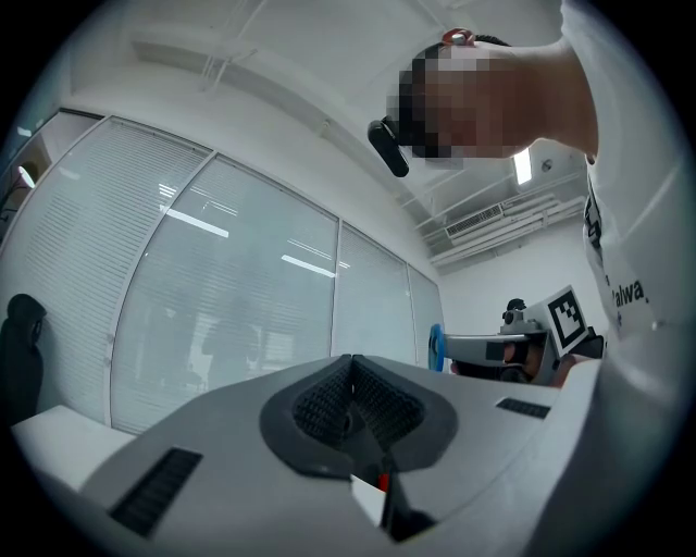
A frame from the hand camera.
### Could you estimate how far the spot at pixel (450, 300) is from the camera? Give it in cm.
237.9

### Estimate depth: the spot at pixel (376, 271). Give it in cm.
146.3

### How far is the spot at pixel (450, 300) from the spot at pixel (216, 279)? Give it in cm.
284.9

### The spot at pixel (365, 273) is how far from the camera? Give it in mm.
1347

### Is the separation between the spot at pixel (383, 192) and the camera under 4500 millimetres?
yes

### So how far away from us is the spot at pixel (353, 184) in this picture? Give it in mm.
1684

